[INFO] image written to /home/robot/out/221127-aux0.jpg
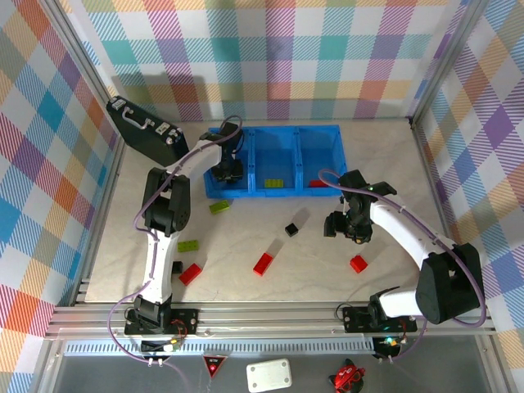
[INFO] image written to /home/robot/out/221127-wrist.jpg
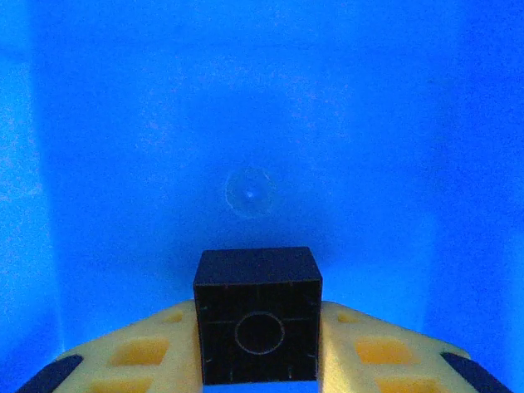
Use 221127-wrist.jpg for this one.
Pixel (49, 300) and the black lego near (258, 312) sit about 69 mm from each other.
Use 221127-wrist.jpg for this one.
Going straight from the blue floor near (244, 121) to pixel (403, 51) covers 51 mm.
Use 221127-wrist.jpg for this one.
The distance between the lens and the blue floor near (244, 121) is 97 mm.
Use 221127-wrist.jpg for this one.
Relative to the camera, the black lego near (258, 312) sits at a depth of 79 mm.
